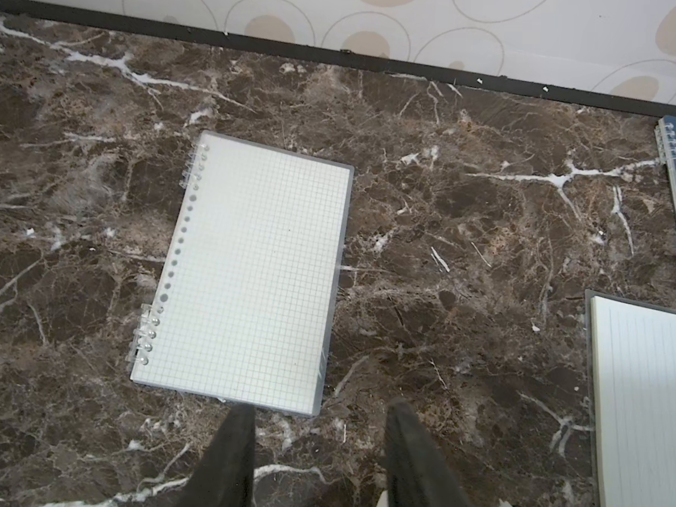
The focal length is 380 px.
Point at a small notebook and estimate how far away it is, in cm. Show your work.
Location: (248, 270)
Opposite edges: (166, 256), (337, 290)
Apparent size = √((337 − 166)² + (290 − 256)²) = 174 px
Actual size ≈ 15.1 cm
Distance from the camera = focal length × actual size / apparent size = 380 × 15.1 / 174 = 33.0 cm
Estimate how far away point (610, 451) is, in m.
0.326
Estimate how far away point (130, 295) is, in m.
0.325
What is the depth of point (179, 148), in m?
0.370
